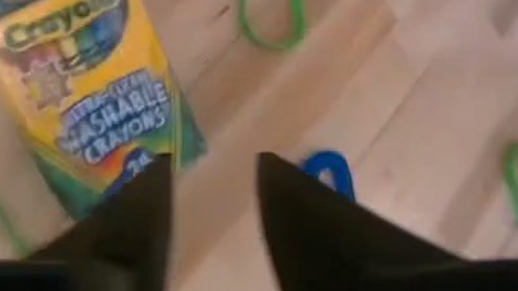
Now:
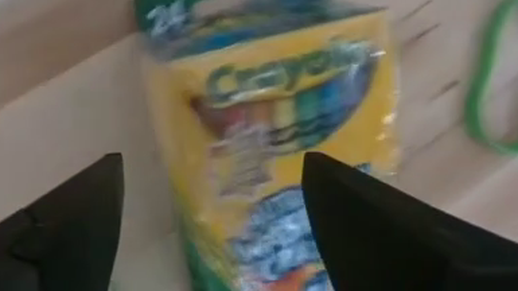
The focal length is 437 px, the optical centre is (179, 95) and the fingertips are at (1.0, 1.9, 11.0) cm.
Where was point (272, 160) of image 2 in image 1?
[69, 79]
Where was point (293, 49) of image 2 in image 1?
[61, 3]
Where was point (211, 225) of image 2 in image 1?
[39, 132]
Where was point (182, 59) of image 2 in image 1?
out of view
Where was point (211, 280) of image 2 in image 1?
[55, 172]
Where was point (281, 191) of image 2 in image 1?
[82, 99]
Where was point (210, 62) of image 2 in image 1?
[2, 24]
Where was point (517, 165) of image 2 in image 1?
[297, 55]
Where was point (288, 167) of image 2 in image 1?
[82, 82]
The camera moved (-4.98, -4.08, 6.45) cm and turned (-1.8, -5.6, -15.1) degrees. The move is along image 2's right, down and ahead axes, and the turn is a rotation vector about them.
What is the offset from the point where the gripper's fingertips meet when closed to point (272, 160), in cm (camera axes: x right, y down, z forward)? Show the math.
Same point in image 1: (69, 79)
Lens distortion: small
Corrected for the turn = (69, 79) rotated by (1.8, 5.6, 15.1) degrees = (122, 44)
Parallax in x = 122 - 272 = -150 px
Pixels from centre = 122 - 179 = -57 px
Depth = (focal length * move right - pixels from centre * move ahead) / parallax = (437 * (-4.98) - (-57) * 6.45) / (-150) = (-2176.26 - (-367.65)) / (-150) = -1808.61 / (-150) = 12.1 cm
Right of the camera = (x - centre x) * depth / focal length = (272 - 179) * 12.1 / 437 = 2.6 cm
Down from the camera = (y - centre y) * depth / focal length = (160 - 95) * 12.1 / 437 = 1.8 cm
From the fingertips = (right, down, depth) - fingertips = (2.6, 1.8, 12.1) - (1.0, 1.9, 11.0) = (1.6, -0.1, 1.1) cm
Would the fingertips close on that exact spot? maybe
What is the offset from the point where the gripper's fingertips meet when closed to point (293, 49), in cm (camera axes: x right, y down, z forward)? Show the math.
Same point in image 1: (61, 3)
Lens distortion: small
Corrected for the turn = (61, 3) rotated by (1.8, 5.6, 15.1) degrees = (134, -31)
Parallax in x = 134 - 293 = -159 px
Pixels from centre = 134 - 179 = -45 px
Depth = (focal length * move right - pixels from centre * move ahead) / parallax = (437 * (-4.98) - (-45) * 6.45) / (-159) = (-2176.26 - (-290.25)) / (-159) = -1886.01 / (-159) = 11.9 cm
Right of the camera = (x - centre x) * depth / focal length = (293 - 179) * 11.9 / 437 = 3.1 cm
Down from the camera = (y - centre y) * depth / focal length = (49 - 95) * 11.9 / 437 = -1.3 cm
From the fingertips = (right, down, depth) - fingertips = (3.1, -1.3, 11.9) - (1.0, 1.9, 11.0) = (2.1, -3.2, 0.9) cm
Would the fingertips close on that exact spot? no
